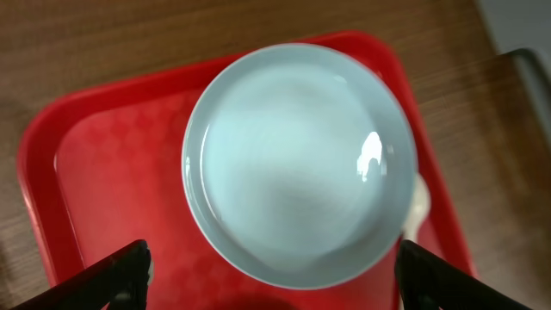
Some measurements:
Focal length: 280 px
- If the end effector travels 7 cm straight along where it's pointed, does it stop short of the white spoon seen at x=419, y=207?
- yes
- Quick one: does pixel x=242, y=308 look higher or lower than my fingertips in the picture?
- lower
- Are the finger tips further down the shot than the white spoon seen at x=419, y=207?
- yes
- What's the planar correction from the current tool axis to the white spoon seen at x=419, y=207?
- right by 12.5 cm, then down by 7.3 cm
